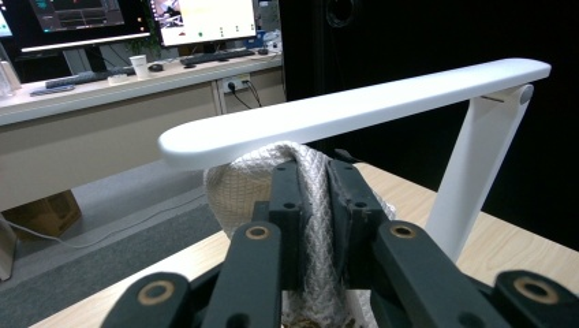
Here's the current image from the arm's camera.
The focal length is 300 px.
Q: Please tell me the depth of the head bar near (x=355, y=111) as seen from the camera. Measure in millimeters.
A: about 146 mm
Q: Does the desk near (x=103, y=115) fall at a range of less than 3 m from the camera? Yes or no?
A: yes
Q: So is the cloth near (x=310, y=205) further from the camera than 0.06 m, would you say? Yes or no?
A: yes
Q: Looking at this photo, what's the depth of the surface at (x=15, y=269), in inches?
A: about 55.3 in
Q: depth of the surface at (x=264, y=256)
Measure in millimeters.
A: about 62 mm
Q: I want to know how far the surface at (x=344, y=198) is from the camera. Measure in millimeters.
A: about 82 mm
